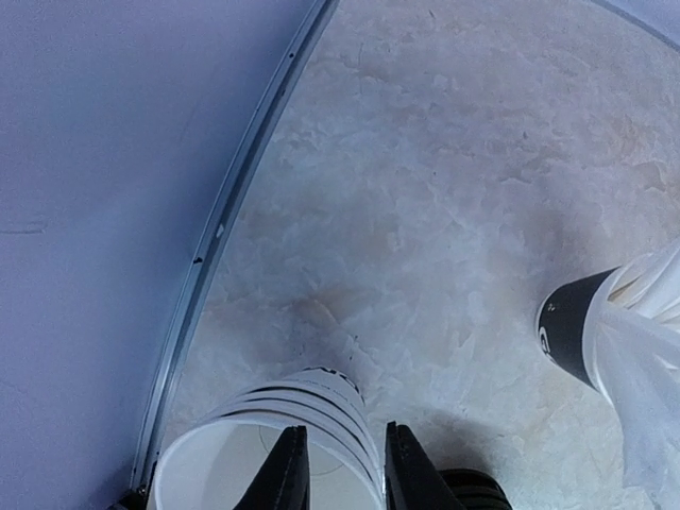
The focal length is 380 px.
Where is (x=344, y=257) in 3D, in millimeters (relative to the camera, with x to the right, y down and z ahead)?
(3, 1, 279)

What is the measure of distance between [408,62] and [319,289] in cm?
20.7

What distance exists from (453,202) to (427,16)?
0.608 ft

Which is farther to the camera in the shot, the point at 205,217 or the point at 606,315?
the point at 205,217

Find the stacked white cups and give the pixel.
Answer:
(319, 395)

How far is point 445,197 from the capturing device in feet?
0.905

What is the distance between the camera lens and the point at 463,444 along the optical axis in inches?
9.94

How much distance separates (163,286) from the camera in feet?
0.972

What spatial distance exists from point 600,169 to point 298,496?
328mm

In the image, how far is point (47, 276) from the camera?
17.0cm

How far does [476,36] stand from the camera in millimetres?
290

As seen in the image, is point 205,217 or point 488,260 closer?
point 488,260

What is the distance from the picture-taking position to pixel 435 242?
10.75 inches

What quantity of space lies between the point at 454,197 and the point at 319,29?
20.3cm

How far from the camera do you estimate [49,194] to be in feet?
0.510

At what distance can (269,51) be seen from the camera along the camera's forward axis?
12.34 inches

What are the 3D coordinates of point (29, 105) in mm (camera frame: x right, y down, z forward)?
(-145, -70, 122)

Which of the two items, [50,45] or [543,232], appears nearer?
[50,45]
